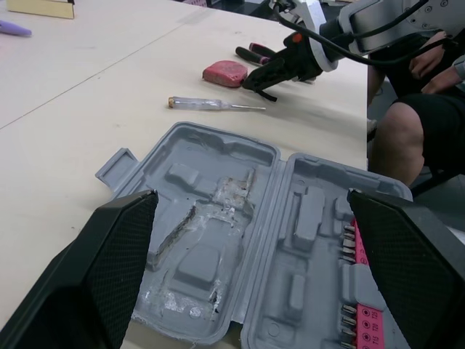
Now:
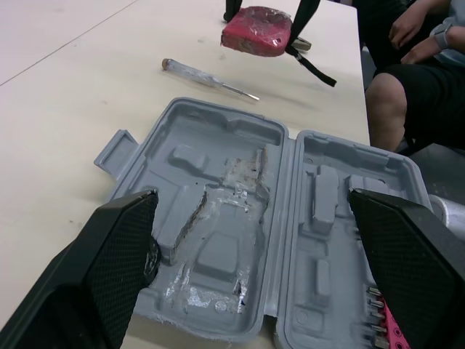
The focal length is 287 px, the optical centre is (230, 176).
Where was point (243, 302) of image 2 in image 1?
[216, 310]
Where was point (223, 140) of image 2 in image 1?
[218, 161]
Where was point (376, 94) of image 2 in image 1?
[391, 123]
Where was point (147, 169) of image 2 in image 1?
[144, 184]
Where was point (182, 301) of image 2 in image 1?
[159, 304]
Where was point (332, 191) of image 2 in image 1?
[317, 211]
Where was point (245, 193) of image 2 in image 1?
[232, 209]
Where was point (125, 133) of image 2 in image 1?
[126, 151]
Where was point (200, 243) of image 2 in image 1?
[183, 252]
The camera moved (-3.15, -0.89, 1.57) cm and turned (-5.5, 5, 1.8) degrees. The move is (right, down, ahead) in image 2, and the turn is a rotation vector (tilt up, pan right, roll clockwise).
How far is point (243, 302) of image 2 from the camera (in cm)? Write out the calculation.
Same point in image 1: (216, 310)
Lens distortion: small
Corrected for the turn = (216, 310) rotated by (5.5, -5, -1.8) degrees = (195, 279)
Shift in x = 195 - 243 = -48 px
Pixels from centre = 195 - 230 = -35 px
Depth = (focal length × move right - pixels from centre × move ahead) / shift = (287 × (-3.15) - (-35) × 1.57) / (-48) = (-904.05 - (-54.95)) / (-48) = -849.1 / (-48) = 17.7 cm
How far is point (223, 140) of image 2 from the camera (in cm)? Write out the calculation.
Same point in image 1: (218, 161)
Lens distortion: small
Corrected for the turn = (218, 161) rotated by (5.5, -5, -1.8) degrees = (192, 134)
Shift in x = 192 - 223 = -31 px
Pixels from centre = 192 - 230 = -38 px
Depth = (focal length × move right - pixels from centre × move ahead) / shift = (287 × (-3.15) - (-38) × 1.57) / (-31) = (-904.05 - (-59.66)) / (-31) = -844.39 / (-31) = 27.2 cm
